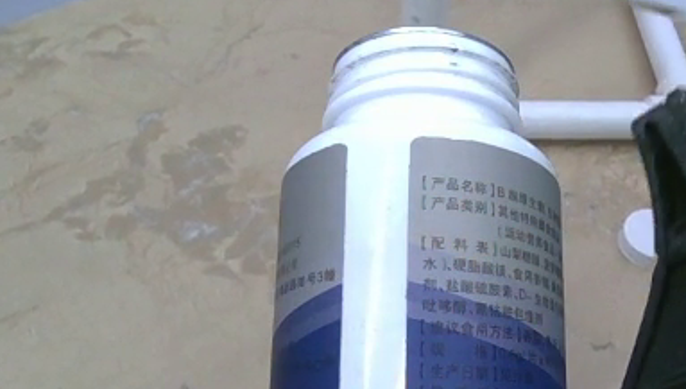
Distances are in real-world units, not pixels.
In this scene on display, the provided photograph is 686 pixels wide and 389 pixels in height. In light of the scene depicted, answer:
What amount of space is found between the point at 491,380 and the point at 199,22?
0.536 meters

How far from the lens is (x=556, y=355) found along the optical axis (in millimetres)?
121

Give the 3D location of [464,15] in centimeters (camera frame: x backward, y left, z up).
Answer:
(-61.8, -9.7, 13.9)

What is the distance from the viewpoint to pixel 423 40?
0.136 m

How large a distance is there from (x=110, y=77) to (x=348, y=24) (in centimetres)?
17.4

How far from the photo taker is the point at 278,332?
12.6 cm

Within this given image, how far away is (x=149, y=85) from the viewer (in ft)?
1.851

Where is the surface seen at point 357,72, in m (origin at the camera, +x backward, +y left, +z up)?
(-0.139, -0.003, 0.021)

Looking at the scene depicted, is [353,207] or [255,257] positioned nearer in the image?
[353,207]

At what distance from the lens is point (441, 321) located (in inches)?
4.42

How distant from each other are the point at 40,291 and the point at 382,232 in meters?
0.380

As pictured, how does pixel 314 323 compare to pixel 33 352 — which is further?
pixel 33 352

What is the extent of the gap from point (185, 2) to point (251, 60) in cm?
8.2

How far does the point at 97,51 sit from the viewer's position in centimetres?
58.8

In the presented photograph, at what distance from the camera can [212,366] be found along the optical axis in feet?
1.374

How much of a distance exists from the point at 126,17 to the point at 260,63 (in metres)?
0.110

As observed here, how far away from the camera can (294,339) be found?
0.395ft

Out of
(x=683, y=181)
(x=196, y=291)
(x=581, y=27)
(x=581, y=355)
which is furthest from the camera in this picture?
(x=581, y=27)

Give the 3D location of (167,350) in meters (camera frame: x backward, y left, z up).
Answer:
(-0.426, 0.093, -0.084)

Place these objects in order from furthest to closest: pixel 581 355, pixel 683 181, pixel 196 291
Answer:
pixel 196 291 → pixel 581 355 → pixel 683 181

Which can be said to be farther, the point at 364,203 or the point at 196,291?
the point at 196,291

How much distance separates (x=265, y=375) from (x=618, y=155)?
0.930ft

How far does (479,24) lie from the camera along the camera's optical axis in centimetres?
61.1
